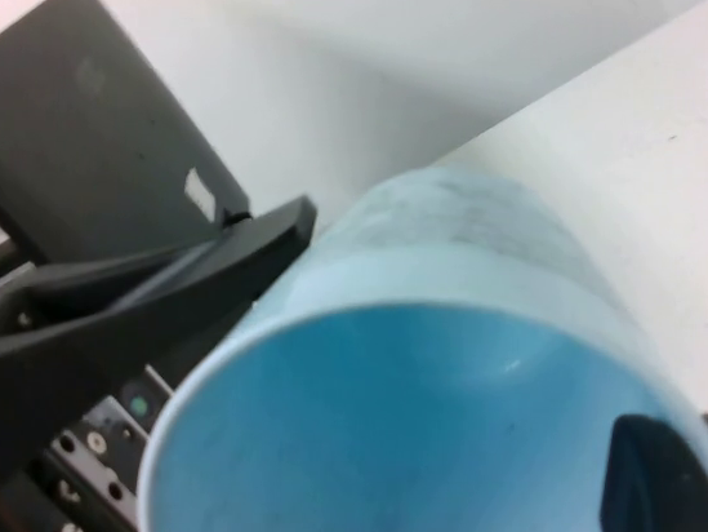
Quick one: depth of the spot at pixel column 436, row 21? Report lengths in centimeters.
67.7 centimeters

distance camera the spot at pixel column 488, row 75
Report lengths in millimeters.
710 millimeters

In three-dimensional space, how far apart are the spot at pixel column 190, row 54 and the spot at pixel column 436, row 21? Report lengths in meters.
0.213 meters

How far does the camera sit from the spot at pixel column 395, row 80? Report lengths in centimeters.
70.0 centimeters

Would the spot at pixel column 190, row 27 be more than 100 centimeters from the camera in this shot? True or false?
false

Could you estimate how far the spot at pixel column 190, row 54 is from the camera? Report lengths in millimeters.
662 millimeters

